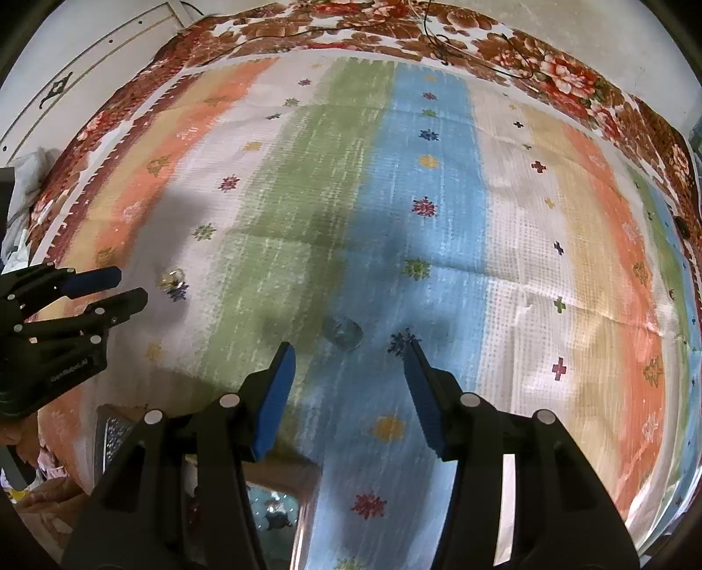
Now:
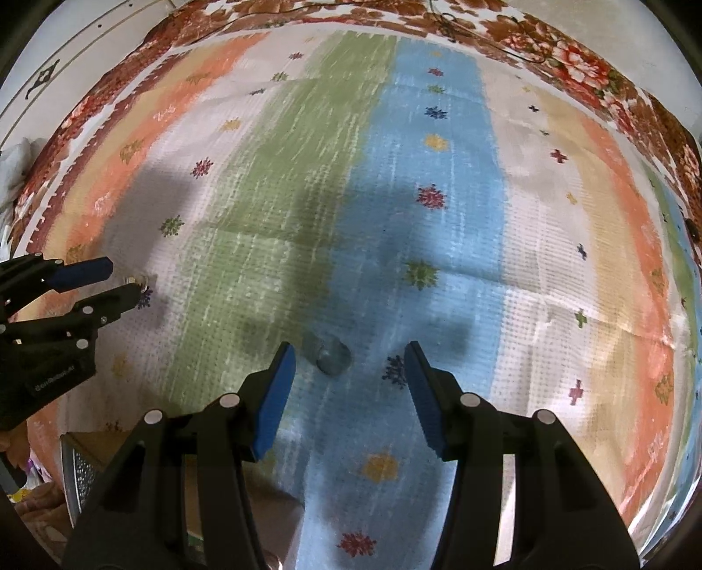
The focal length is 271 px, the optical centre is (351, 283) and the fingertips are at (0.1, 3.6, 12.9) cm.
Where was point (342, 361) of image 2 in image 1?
[355, 338]
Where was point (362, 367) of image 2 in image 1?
[371, 342]
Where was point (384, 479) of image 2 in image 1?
[392, 439]
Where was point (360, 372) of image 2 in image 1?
[370, 346]
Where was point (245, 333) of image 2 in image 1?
[274, 318]
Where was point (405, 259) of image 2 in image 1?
[404, 257]
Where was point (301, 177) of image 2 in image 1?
[317, 193]
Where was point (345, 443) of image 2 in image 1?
[358, 407]
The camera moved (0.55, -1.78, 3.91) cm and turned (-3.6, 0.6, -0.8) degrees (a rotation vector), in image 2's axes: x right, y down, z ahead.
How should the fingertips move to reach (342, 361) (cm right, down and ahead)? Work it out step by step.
Same point in image 1: (355, 338)
Lens distortion: small
Without the rotation = (355, 338) rotated by (3.6, -0.6, 0.8) degrees = (351, 320)
Disparity in y = 320 − 361 = -41 px
Pixels from centre = 320 − 283 = 37 px
Depth = (focal length × move down − pixels from centre × move ahead) ÷ disparity = (271 × (-1.78) − 37 × 3.91) ÷ (-41) = (-482.38 − 144.67) ÷ (-41) = -627.05 ÷ (-41) = 15.3 cm
Right of the camera ≈ -0.5 cm
Down from the camera ≈ 4.6 cm
From the fingertips = (right, down, depth) − fingertips = (-0.5, 4.6, 15.3) − (0.1, 3.6, 12.9) = (-0.6, 1.0, 2.4) cm
Between the fingers? no
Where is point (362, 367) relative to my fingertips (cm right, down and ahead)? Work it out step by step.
Same point in image 1: (371, 342)
Lens distortion: small
Without the rotation = (371, 342) rotated by (3.6, -0.6, 0.8) degrees = (367, 325)
Disparity in y = 325 − 367 = -42 px
Pixels from centre = 325 − 283 = 42 px
Depth = (focal length × move down − pixels from centre × move ahead) ÷ disparity = (271 × (-1.78) − 42 × 3.91) ÷ (-42) = (-482.38 − 164.22) ÷ (-42) = -646.6 ÷ (-42) = 15.4 cm
Right of the camera = (x − centre x) × depth ÷ focal length = (362 − 351) × 15.4 ÷ 271 = 0.6 cm
Down from the camera = (y − centre y) × depth ÷ focal length = (367 − 283) × 15.4 ÷ 271 = 4.8 cm
From the fingertips = (right, down, depth) − fingertips = (0.6, 4.8, 15.4) − (0.1, 3.6, 12.9) = (0.5, 1.2, 2.5) cm
Between the fingers? no
